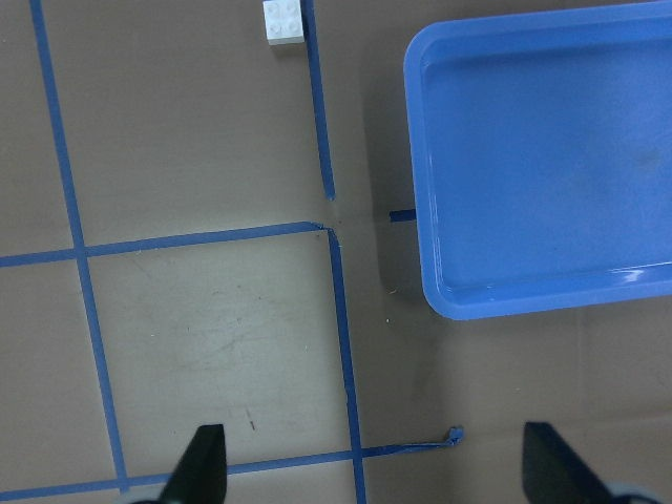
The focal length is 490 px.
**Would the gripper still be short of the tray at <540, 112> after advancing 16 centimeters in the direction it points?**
Yes

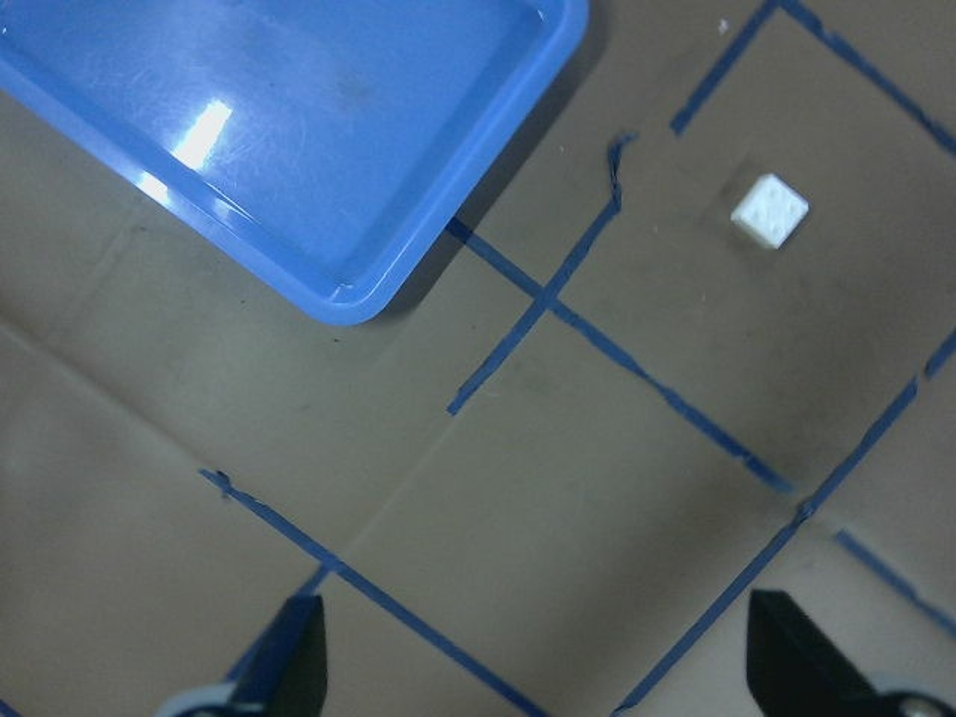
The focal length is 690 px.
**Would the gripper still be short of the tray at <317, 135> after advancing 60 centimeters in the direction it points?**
No

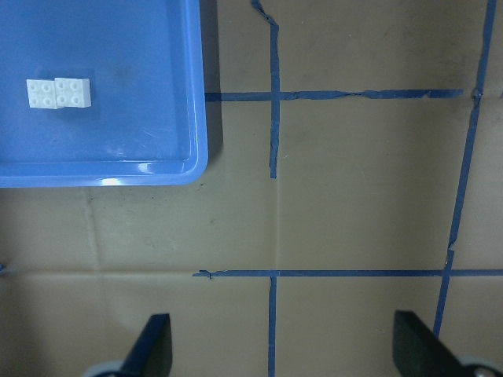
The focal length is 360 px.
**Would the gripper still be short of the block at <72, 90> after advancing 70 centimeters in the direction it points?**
No

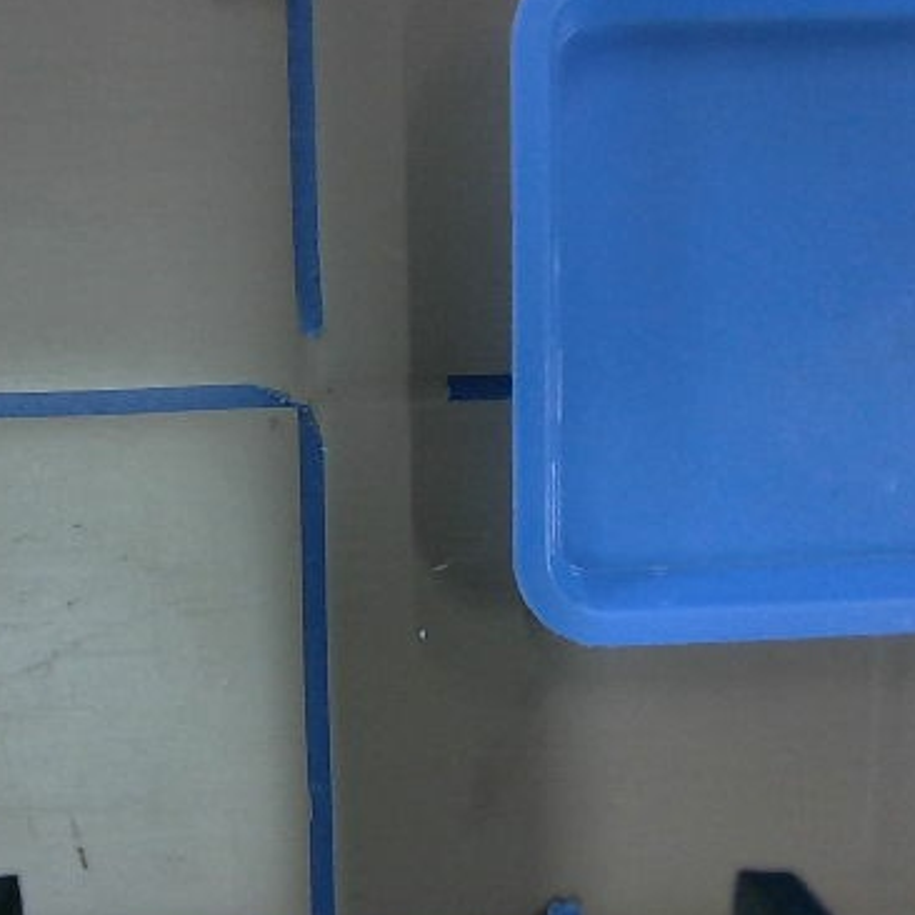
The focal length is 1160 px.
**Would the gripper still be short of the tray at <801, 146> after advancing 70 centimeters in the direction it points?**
No

